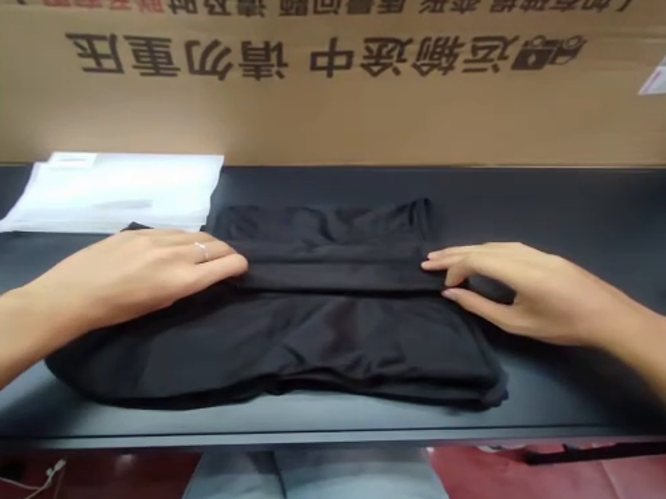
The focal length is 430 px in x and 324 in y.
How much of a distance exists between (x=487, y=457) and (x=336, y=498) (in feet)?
2.69

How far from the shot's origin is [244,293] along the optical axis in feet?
1.15

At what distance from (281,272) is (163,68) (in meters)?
0.26

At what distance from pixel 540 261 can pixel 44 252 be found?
1.412 feet

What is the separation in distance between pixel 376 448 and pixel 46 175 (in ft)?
1.63

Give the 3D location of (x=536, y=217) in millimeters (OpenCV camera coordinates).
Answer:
(280, -57, 620)

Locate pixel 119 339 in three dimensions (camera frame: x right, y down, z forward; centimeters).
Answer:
(-16.4, 9.1, 31.1)

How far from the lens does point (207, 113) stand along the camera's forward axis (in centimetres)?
48.2

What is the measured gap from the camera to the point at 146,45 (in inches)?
14.18

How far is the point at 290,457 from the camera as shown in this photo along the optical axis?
41.1 cm

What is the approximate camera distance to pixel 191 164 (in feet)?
1.54

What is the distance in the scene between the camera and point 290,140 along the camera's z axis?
0.51m

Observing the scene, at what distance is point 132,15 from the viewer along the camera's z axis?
1.101ft

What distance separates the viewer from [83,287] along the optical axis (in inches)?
10.13

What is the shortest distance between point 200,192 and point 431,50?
0.28m

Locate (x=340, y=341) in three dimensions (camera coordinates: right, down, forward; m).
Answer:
(0.004, 0.094, 0.324)

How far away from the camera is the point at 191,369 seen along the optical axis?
29.5cm

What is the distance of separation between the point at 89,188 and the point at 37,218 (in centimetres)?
6.4
